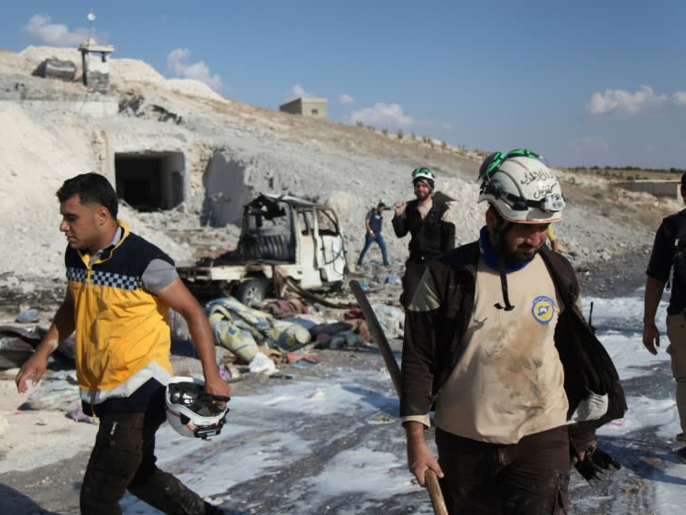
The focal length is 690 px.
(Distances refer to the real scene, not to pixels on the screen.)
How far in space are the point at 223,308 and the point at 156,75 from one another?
117ft

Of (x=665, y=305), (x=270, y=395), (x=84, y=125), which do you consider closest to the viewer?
(x=270, y=395)

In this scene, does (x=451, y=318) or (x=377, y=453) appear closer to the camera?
(x=451, y=318)

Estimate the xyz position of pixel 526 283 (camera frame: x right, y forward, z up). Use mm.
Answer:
(622, 2342, -89)

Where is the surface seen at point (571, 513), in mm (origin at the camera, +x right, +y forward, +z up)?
(1179, 3553, -1318)

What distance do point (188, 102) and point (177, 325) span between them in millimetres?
22404

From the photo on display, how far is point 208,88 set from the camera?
41192mm

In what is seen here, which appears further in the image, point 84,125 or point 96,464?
point 84,125

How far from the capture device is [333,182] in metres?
20.5

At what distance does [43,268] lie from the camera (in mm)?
14105

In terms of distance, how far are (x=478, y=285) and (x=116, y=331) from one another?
1.51 m

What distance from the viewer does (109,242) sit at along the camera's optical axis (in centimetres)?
296

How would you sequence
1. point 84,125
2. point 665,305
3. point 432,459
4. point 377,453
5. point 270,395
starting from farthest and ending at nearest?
point 84,125 → point 665,305 → point 270,395 → point 377,453 → point 432,459

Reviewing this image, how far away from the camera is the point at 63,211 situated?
2906 millimetres

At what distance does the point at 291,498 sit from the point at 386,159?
73.7 feet

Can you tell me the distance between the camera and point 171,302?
2.88 m

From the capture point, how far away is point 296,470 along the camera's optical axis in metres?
4.35

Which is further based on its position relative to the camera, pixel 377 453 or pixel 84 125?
pixel 84 125

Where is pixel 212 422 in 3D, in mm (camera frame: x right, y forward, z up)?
(-534, 2826, -678)

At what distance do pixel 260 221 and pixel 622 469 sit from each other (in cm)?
874

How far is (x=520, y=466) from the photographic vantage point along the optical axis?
2.32 m

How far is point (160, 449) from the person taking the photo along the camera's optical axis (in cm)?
478

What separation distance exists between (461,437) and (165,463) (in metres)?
2.78
